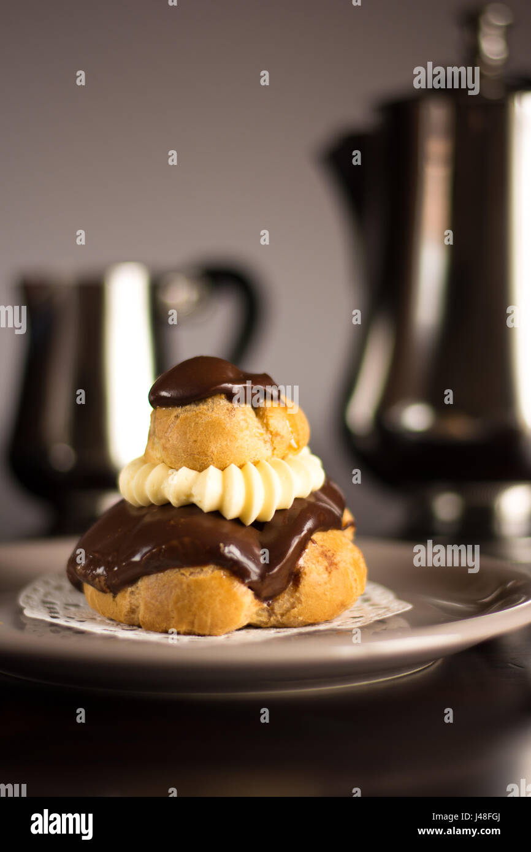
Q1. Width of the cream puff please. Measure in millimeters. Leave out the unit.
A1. 67

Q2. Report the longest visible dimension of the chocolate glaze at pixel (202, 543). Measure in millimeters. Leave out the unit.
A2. 66

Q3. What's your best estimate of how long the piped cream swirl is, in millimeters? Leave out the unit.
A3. 51

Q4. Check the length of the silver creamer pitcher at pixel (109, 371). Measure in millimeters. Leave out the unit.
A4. 109

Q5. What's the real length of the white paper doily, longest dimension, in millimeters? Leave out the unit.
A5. 99

